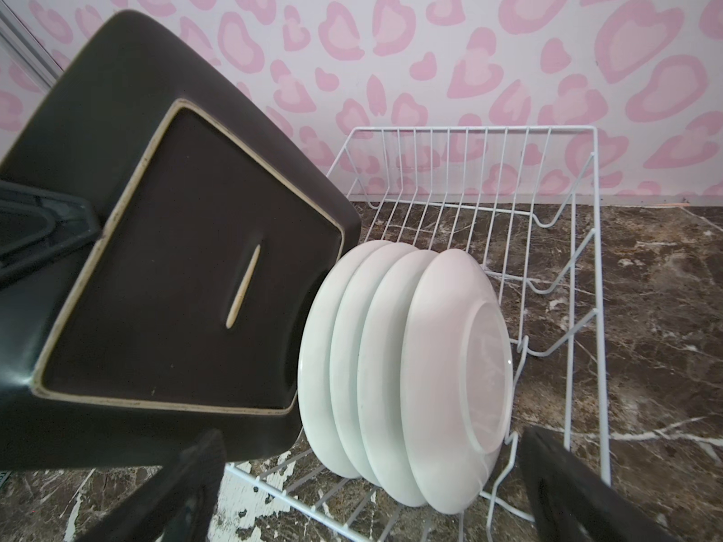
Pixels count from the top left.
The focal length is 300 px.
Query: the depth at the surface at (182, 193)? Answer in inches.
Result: 6.2
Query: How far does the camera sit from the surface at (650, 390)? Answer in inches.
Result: 11.8
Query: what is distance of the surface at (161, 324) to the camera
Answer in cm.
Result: 15.1
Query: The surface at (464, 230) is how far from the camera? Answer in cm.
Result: 47.0
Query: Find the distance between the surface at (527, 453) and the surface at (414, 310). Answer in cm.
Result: 12.3
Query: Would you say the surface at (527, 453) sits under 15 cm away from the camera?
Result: Yes.
